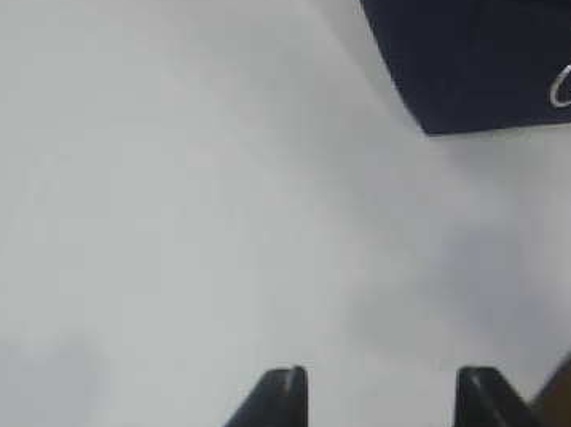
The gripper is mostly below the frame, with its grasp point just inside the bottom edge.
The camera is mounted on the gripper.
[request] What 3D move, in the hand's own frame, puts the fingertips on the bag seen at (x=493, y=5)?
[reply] right: 5.7 centimetres, up: 3.2 centimetres and forward: 28.7 centimetres
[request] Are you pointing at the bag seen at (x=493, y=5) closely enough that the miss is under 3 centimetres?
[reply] nope
